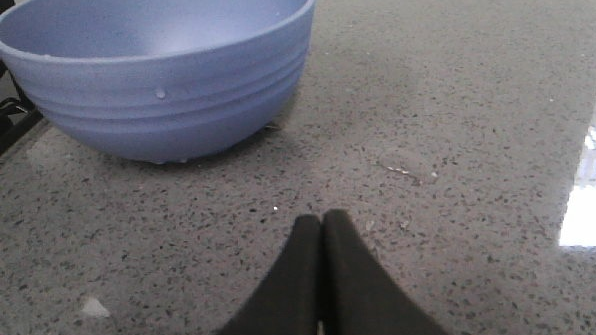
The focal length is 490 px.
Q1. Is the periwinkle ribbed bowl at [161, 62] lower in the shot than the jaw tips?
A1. no

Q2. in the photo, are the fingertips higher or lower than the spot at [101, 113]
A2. lower

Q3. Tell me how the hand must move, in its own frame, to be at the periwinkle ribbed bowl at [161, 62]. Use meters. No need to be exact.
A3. left: 0.06; up: 0.03; forward: 0.08

